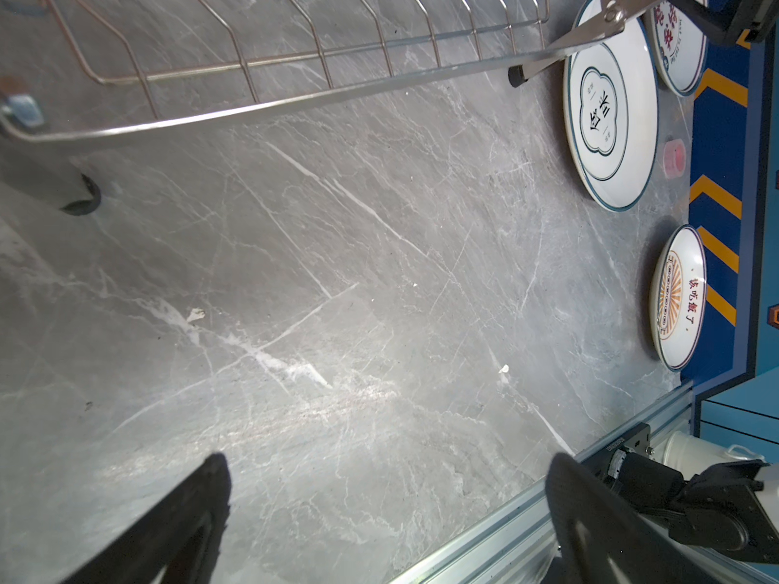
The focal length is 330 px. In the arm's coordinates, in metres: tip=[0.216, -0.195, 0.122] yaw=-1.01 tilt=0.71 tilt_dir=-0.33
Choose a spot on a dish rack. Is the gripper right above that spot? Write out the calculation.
Dish rack: pixel (112, 53)
Going straight down, the gripper lands at: (279, 374)
Error right in the image ≈ -0.068 m
Error up in the image ≈ 0.142 m
Image right, in the arm's axes = (cos(yaw), sin(yaw)) = (cos(-1.01), sin(-1.01)) = (0.532, -0.847)
Image up, in the arm's axes = (-sin(yaw), cos(yaw)) = (0.847, 0.532)
Move = error right · image right + error up · image up = -0.068 · (0.532, -0.847) + 0.142 · (0.847, 0.532) = (0.084, 0.133) m
New position = tip + move = (0.216, -0.195) + (0.084, 0.133) = (0.300, -0.062) m
Distance to move = √(0.084² + 0.133²) = 0.157 m
Lined up (within 0.02 m)? 0.157 ≥ 0.02, so no
